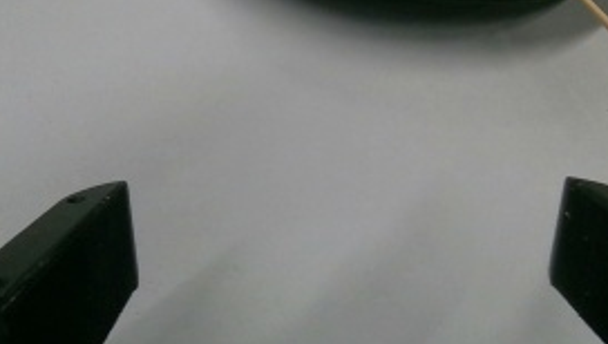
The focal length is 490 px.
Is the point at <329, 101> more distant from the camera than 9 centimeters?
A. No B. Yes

B

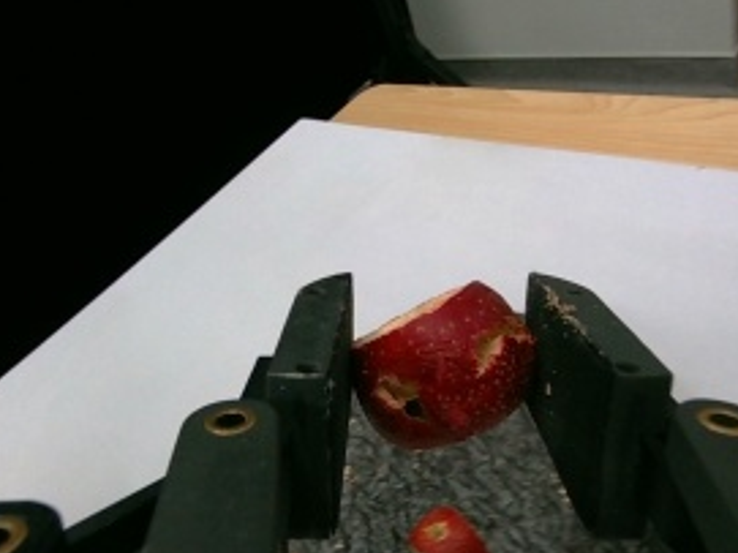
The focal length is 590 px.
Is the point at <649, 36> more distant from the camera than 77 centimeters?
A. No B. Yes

B

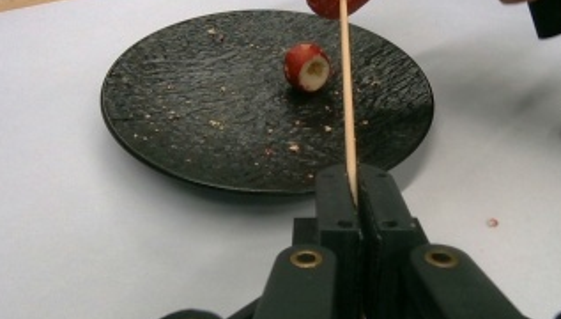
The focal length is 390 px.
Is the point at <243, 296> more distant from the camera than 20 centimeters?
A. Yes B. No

B

